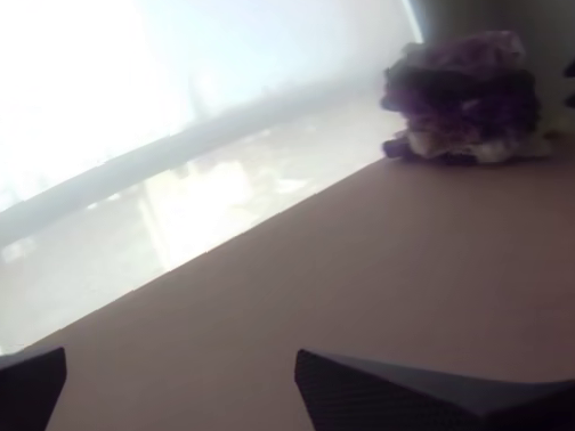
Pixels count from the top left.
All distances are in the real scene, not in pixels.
Distance (the spot at [308, 128], the spot at [512, 201]) - 0.53 m.
the spot at [339, 105] depth (from camera) - 0.96 m.
dist the spot at [339, 105] to the spot at [53, 27] - 0.67 m.
spatial distance the spot at [145, 147] to the spot at [261, 64] - 0.33 m.
the spot at [145, 147] range from camera - 0.67 m.
nearer item, the spot at [375, 102] vs the spot at [512, 201] - The spot at [512, 201].
